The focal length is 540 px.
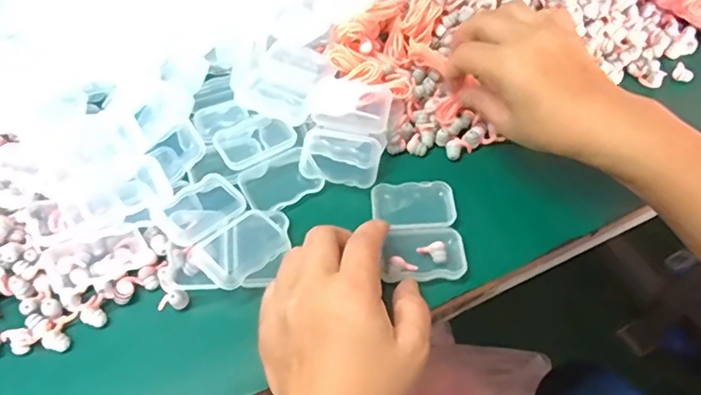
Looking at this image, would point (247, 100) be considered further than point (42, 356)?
Yes

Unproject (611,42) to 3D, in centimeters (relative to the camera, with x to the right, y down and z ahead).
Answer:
(21.9, -12.9, 45.3)

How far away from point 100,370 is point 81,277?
59 millimetres

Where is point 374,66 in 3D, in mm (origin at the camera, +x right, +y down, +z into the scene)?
(18, -96, 400)

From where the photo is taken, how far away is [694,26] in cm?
47.7

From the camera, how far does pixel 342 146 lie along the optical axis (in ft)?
1.253

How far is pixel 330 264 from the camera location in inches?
11.93

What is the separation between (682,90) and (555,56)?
0.199 m

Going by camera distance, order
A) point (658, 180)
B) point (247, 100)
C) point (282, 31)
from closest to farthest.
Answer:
point (658, 180), point (247, 100), point (282, 31)

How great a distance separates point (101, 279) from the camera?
13.05 inches

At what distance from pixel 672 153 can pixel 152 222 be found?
308 millimetres

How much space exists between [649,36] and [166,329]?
45.6 cm

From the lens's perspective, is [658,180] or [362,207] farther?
[362,207]

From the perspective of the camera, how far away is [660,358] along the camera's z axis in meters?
1.086

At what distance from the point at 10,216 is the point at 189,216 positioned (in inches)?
4.38

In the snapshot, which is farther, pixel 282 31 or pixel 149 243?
pixel 282 31

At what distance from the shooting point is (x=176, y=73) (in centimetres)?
40.7

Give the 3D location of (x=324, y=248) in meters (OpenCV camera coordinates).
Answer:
(-0.015, 0.029, 0.311)

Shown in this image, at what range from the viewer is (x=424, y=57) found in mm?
424

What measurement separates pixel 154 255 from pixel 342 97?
16.6 centimetres

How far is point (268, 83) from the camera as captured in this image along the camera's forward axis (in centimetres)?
41.0

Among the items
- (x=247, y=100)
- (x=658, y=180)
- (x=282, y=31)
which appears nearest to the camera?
(x=658, y=180)

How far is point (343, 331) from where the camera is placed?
10.73 inches
